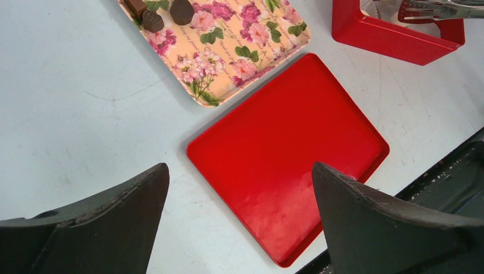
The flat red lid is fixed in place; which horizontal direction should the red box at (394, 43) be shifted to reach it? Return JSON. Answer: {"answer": "left"}
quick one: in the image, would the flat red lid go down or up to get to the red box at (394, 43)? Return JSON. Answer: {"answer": "up"}
